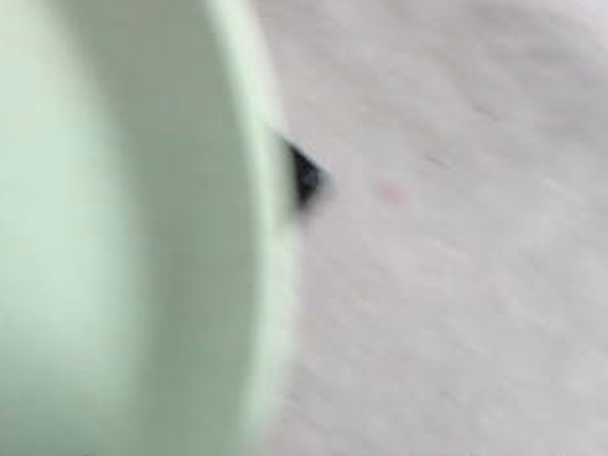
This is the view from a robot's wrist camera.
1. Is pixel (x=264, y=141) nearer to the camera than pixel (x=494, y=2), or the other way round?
pixel (x=264, y=141)
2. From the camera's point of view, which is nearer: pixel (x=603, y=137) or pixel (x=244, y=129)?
pixel (x=244, y=129)
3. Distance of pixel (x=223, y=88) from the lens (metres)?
0.180 meters
